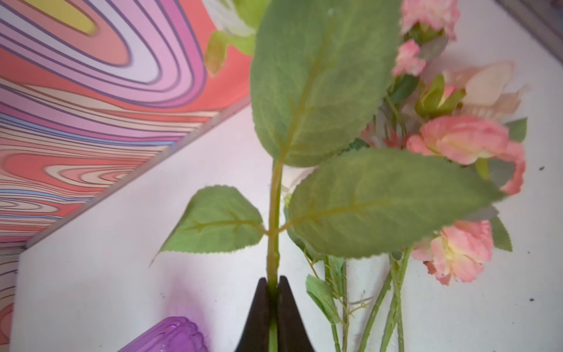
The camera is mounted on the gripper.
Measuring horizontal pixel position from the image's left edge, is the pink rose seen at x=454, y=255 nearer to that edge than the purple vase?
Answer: no
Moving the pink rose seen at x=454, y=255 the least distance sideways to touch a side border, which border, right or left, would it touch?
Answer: right
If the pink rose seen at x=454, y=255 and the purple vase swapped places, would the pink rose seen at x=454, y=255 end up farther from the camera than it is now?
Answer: yes
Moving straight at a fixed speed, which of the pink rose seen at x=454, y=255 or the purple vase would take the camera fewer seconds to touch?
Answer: the pink rose
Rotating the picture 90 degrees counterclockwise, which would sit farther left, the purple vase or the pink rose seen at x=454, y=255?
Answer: the pink rose
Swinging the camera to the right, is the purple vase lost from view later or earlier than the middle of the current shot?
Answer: earlier
